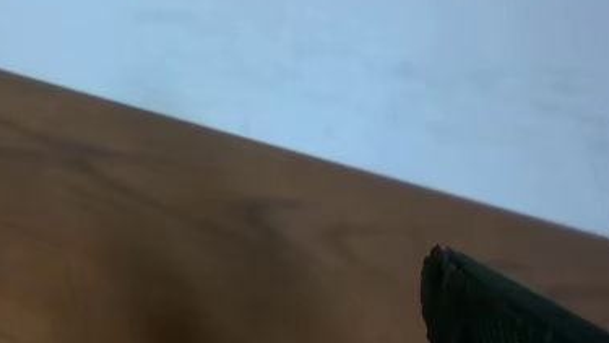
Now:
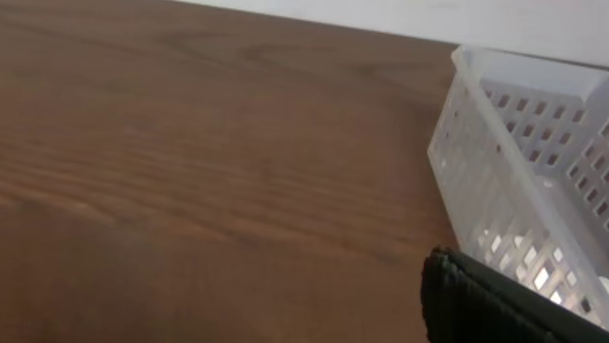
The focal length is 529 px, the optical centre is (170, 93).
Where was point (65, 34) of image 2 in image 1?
[151, 198]
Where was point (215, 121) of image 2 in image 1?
[278, 342]
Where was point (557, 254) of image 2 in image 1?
out of view
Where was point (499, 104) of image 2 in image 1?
out of view
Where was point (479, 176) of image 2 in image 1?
out of view
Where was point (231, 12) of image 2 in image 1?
[321, 163]
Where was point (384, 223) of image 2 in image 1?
out of view
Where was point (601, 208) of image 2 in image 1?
out of view
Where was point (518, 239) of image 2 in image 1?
out of view
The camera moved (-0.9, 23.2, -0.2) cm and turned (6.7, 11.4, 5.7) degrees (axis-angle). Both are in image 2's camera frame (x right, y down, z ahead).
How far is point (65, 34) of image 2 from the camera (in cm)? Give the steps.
In image 1: (151, 198)
Lens distortion: small
With the camera's turn undone = (151, 198) rotated by (-6.7, -11.4, -5.7) degrees = (56, 275)
Disparity in y = 275 - 34 = 241 px
Pixels from centre = 275 - 93 = 182 px
Depth = (focal length * move down - pixels from centre * move ahead) / disparity = (529 * 23.2 - 182 * (-0.2)) / 241 = (12272.8 - (-36.4)) / 241 = 12309.2 / 241 = 51.1 cm
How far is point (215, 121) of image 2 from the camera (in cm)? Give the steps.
In image 1: (278, 342)
Lens distortion: small
With the camera's turn undone = (278, 342) rotated by (-6.7, -11.4, -5.7) degrees = (203, 407)
Disparity in y = 407 - 121 = 286 px
Pixels from centre = 407 - 93 = 314 px
Depth = (focal length * move down - pixels from centre * move ahead) / disparity = (529 * 23.2 - 314 * (-0.2)) / 286 = (12272.8 - (-62.8)) / 286 = 12335.6 / 286 = 43.1 cm
